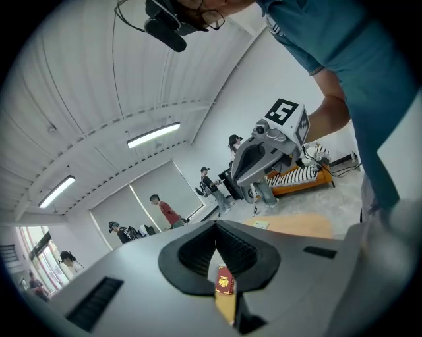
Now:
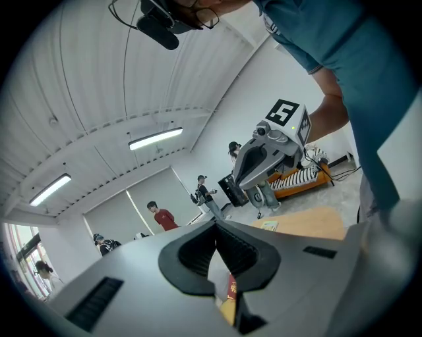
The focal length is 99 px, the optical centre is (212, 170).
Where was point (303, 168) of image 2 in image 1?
[304, 166]
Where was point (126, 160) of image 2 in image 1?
[127, 157]
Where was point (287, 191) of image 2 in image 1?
[285, 189]
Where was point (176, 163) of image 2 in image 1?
[177, 156]
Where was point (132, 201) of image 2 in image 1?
[136, 195]
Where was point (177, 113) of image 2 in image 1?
[174, 108]
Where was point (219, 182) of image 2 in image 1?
[219, 175]
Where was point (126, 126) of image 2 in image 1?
[123, 125]
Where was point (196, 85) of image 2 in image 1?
[192, 78]
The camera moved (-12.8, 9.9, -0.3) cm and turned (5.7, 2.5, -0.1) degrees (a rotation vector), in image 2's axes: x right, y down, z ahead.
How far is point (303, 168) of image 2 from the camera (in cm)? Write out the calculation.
Same point in image 1: (304, 166)
Lens distortion: too large to triangulate
Estimated depth: about 138.7 cm
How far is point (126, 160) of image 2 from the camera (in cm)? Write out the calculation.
Same point in image 1: (127, 157)
Lens distortion: too large to triangulate
Estimated depth: about 212.8 cm
